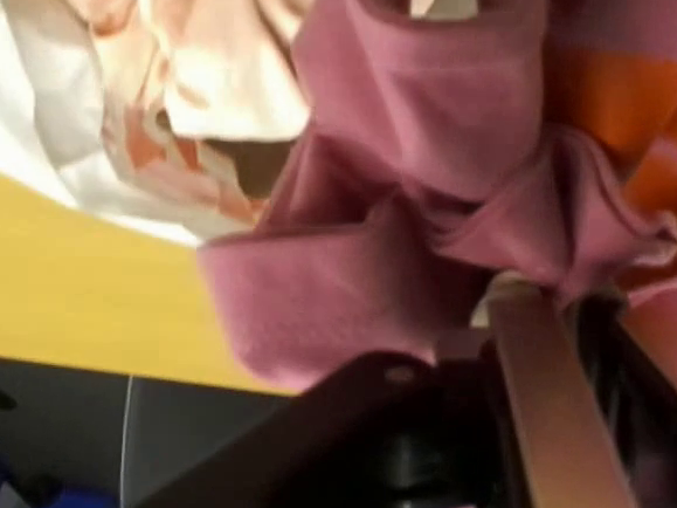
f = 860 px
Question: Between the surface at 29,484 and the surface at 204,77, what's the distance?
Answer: Approx. 481.4 cm.

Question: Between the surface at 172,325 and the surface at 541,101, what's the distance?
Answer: Approx. 82.4 cm.

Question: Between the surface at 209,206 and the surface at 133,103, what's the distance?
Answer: Approx. 6.8 cm.

